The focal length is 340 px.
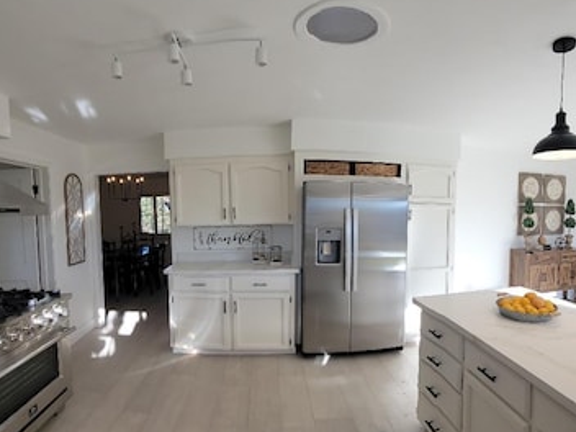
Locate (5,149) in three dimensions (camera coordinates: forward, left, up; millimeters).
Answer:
(3192, 2431, 575)

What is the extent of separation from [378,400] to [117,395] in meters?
2.07

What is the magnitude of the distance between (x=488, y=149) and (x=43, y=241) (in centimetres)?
553

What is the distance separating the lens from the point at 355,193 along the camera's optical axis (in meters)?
3.21

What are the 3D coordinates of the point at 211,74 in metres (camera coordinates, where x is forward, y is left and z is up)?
(2.27, 0.48, 0.92)

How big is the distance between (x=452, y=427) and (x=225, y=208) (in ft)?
9.08

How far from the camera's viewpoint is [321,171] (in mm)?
3486

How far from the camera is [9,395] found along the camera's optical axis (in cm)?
213

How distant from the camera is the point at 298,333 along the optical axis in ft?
11.5

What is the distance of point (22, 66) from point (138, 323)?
331cm

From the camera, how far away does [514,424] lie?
51.7 inches

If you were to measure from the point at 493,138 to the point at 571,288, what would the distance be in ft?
8.91

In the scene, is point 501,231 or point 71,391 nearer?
point 71,391

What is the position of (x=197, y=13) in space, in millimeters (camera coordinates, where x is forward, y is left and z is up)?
(1609, 402, 925)

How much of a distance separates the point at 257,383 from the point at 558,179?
529 centimetres

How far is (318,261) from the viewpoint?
328 centimetres

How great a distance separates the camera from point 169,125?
351 cm

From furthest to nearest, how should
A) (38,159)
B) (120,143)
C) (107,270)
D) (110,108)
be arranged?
(107,270) > (120,143) > (38,159) > (110,108)

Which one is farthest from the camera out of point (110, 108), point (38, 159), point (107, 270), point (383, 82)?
point (107, 270)

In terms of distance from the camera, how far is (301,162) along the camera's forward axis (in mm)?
3457

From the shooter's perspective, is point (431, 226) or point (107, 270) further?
point (107, 270)

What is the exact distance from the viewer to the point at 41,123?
3.42 metres

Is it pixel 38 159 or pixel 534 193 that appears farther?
pixel 534 193
